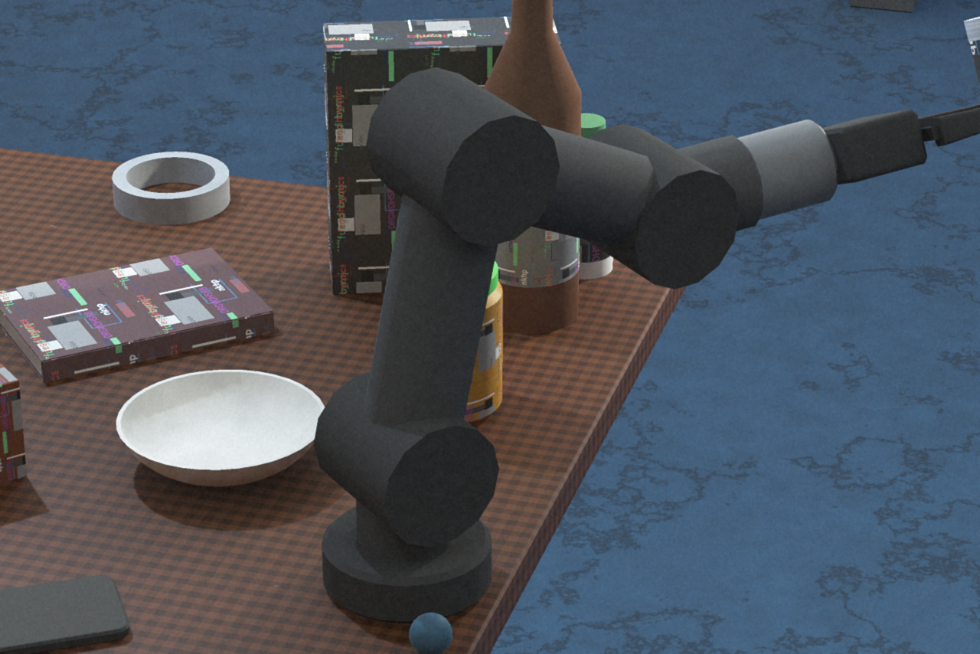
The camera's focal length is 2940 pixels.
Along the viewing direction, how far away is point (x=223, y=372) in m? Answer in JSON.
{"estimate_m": 2.15}
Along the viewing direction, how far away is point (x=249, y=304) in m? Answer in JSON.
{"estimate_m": 2.29}
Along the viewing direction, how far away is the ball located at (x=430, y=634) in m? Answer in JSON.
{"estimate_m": 1.86}
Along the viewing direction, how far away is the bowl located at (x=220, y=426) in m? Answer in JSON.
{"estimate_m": 2.14}
